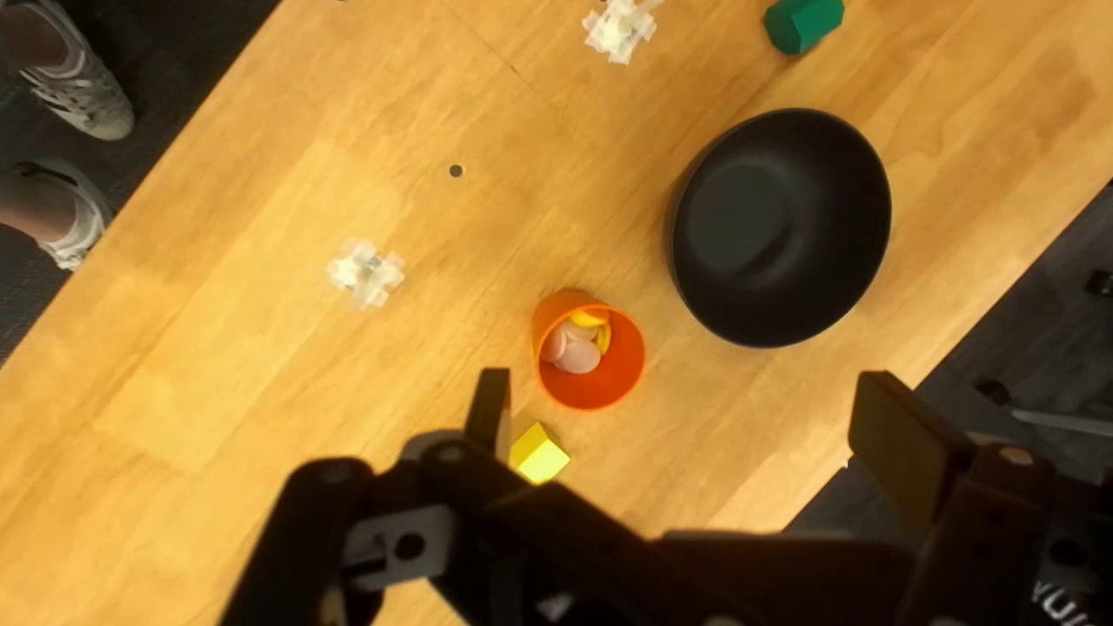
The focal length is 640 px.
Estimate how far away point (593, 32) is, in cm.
44.8
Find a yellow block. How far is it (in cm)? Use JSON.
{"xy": [539, 454], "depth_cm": 51.0}
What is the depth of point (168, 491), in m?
0.49
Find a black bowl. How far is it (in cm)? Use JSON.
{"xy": [783, 235], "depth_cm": 51.9}
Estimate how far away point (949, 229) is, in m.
0.55
